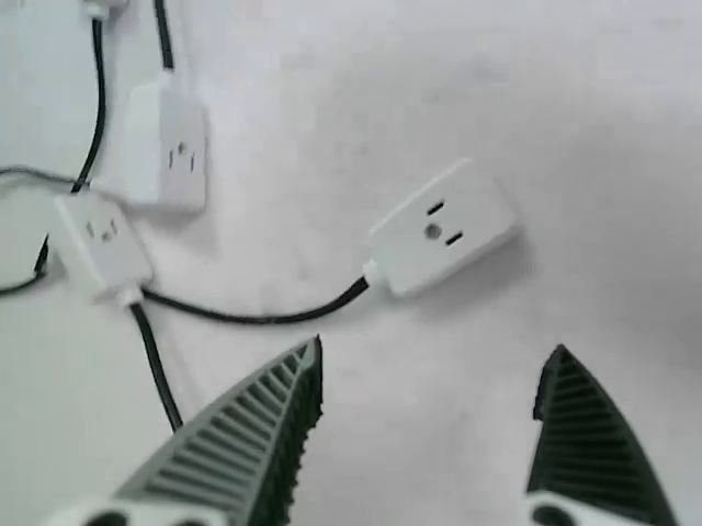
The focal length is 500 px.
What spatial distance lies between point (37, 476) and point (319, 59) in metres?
0.26

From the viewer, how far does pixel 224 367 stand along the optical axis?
21.7 cm

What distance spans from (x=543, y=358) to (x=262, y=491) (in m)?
0.12

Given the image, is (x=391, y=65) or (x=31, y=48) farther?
(x=31, y=48)

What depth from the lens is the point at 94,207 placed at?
216mm

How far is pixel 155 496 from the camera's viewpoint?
0.264ft

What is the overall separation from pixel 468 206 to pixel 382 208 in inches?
1.39

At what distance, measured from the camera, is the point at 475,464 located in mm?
184

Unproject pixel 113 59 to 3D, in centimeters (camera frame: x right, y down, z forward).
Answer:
(-9.6, -8.4, 21.3)

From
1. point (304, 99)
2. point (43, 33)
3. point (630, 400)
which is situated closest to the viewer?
point (630, 400)

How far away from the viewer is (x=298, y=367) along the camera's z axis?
11.6 centimetres

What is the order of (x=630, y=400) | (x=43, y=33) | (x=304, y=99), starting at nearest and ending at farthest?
(x=630, y=400) → (x=304, y=99) → (x=43, y=33)

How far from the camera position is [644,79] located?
0.498 ft

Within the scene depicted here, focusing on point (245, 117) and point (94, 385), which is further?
point (94, 385)

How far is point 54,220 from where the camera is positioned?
20.9 centimetres

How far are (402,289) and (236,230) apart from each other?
7.6 centimetres

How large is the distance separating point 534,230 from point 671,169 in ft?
0.14

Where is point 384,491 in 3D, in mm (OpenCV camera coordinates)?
(18, 93, 198)

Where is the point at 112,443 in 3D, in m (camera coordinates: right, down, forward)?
(-0.112, 0.092, 0.246)

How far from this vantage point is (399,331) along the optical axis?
7.40 inches

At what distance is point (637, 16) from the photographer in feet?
0.49

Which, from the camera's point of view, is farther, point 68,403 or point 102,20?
point 68,403

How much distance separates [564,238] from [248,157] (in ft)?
0.40
